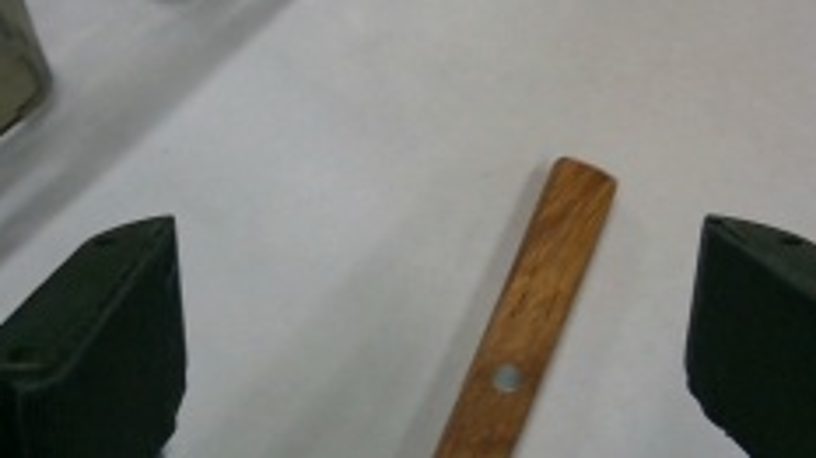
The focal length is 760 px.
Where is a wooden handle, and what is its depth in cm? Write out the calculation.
Position in the image: (513, 358)
Opposite edges: (476, 350), (541, 376)
Size in pixels = sqrt((541 - 476)**2 + (376 - 350)**2) = 70 px
Real size ~ 1.4 cm
Distance = focal length * real size / size in pixels = 760 * 1.4 / 70 = 15.2 cm
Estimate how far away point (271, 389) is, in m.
0.159
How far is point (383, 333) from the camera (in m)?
0.168
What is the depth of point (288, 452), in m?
0.154
